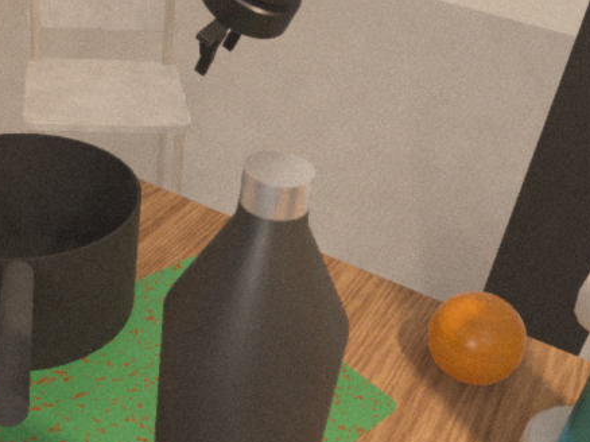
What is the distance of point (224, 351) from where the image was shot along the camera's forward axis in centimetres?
32.8

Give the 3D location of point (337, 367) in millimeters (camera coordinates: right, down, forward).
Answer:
(19, 67, 356)

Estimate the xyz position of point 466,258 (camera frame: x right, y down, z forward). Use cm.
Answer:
(55.0, 12.0, 255.6)

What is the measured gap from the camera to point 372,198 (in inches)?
109.72

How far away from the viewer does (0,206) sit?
29.21 inches

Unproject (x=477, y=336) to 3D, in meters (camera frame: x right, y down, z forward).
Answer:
(0.149, 0.095, 0.650)

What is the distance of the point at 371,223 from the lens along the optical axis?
8.694 ft

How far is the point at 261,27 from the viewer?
0.582 metres

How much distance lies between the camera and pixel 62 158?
2.391 ft

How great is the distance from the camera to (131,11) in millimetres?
2249

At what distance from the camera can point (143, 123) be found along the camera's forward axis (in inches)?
79.55

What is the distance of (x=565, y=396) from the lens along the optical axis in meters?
0.699
